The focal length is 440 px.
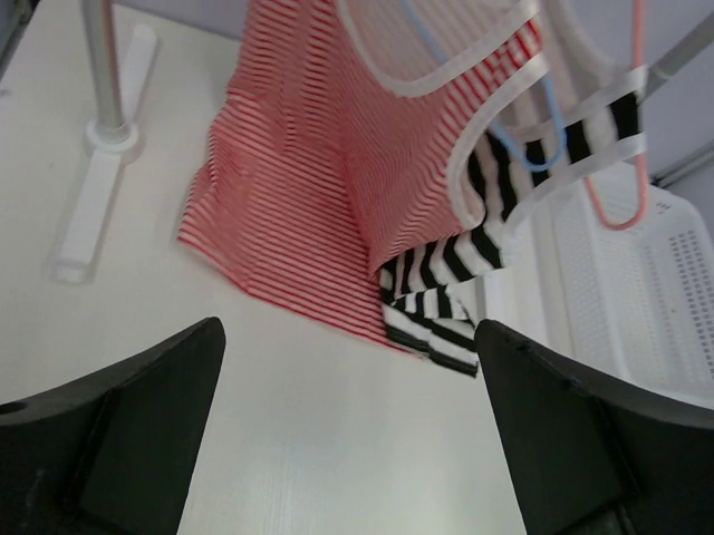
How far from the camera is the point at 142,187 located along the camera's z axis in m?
0.512

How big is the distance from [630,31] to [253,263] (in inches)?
25.57

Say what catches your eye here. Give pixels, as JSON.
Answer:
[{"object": "pink hanger", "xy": [642, 192]}]

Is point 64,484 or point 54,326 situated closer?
point 64,484

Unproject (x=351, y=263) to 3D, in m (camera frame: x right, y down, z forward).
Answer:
(-0.009, -0.010, 0.564)

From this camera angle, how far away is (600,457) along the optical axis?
0.249 feet

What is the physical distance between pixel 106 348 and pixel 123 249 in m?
0.111

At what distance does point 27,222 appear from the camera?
0.454 meters

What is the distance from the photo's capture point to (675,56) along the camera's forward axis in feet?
1.273

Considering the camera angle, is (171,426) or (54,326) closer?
(171,426)

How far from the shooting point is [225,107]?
1.836 ft

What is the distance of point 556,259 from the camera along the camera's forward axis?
712 mm

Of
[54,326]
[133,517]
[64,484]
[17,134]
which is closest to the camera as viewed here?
[64,484]

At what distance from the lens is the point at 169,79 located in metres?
0.584

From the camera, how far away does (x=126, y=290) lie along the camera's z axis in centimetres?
46.3

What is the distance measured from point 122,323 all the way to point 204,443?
0.150 meters

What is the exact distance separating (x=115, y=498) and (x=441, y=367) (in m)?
0.508

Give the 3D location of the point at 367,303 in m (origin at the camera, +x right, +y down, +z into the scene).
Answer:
(0.011, 0.041, 0.549)
